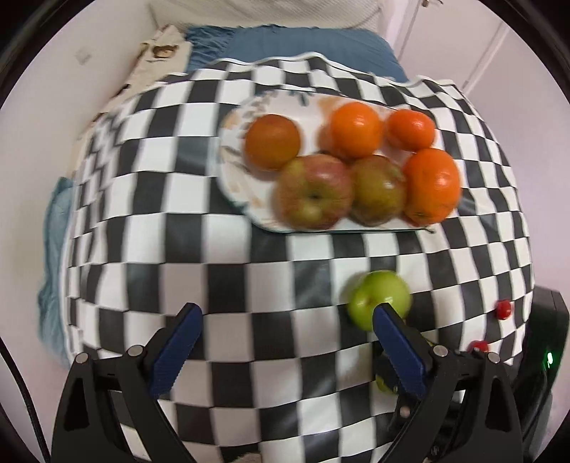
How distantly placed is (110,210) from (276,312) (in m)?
0.190

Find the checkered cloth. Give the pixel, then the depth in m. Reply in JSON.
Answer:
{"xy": [249, 256], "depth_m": 0.189}

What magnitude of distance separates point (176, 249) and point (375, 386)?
0.719 feet

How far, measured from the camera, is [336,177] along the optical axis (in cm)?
15.9

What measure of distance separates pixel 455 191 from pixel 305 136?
0.552 feet

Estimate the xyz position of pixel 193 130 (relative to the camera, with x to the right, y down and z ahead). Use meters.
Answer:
(-0.094, -0.113, 0.190)

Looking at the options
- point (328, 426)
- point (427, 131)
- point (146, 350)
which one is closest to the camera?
point (146, 350)

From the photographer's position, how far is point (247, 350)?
0.162 meters

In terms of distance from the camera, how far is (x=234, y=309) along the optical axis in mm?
175

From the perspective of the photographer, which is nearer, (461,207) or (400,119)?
(400,119)

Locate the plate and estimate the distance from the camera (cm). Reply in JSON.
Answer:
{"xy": [235, 178], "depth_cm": 19.0}

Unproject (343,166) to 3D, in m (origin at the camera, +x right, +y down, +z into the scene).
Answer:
(0.047, -0.061, 0.167)

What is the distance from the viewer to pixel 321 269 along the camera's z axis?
0.632 feet

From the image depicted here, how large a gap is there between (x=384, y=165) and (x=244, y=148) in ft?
0.405

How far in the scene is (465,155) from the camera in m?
0.221

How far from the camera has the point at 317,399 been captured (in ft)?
0.493

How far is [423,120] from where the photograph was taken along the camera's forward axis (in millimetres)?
180

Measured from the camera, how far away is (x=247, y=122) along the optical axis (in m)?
0.197

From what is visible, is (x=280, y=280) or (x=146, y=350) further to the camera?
(x=280, y=280)
